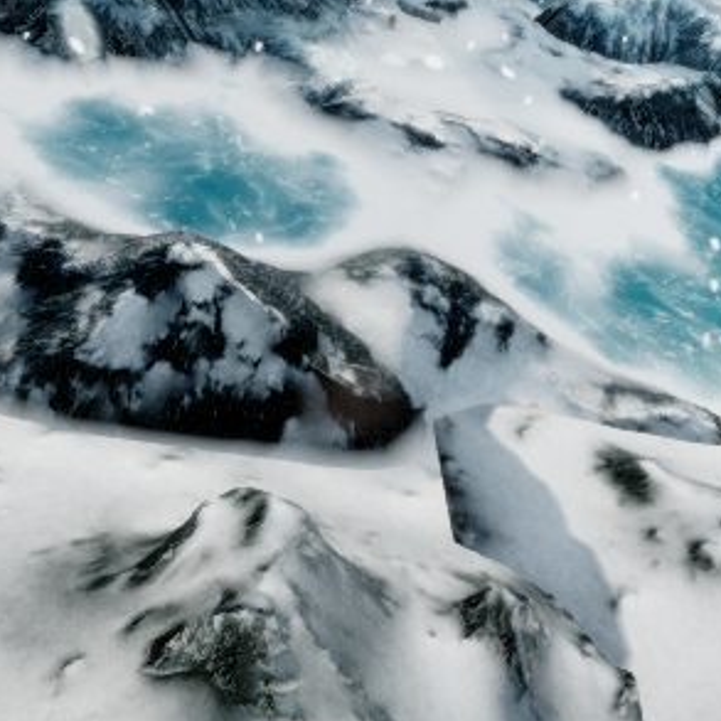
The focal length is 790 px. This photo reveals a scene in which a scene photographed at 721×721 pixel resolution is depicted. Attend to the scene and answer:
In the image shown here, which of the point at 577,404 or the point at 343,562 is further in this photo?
the point at 577,404

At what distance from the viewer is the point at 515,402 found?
4447 mm

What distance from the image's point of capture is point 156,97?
5729 mm

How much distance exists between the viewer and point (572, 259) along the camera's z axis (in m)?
5.88

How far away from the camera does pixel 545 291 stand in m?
5.60

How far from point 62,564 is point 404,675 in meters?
1.18

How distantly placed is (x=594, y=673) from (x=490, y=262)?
308cm

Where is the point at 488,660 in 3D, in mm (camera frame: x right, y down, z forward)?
(416, 917, 2776)

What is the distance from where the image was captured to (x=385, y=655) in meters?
2.64

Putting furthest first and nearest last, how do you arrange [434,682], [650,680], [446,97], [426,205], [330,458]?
[446,97] → [426,205] → [330,458] → [650,680] → [434,682]

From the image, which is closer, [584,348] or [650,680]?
[650,680]

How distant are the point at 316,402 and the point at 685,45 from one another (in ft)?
22.4

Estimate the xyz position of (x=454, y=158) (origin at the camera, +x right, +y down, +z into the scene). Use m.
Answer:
(0.74, -1.61, 5.97)

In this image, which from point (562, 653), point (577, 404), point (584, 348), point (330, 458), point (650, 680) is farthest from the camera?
point (584, 348)

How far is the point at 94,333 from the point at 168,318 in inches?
13.2

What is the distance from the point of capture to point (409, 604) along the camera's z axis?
2.94m

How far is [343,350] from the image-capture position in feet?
13.5

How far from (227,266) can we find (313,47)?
3.38 metres

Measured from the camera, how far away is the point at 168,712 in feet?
7.50

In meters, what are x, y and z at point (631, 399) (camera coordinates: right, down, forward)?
(1.56, 0.18, 4.64)

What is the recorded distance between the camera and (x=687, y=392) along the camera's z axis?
17.5 ft

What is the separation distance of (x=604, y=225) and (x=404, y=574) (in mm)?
3966

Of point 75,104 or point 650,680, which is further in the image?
point 75,104
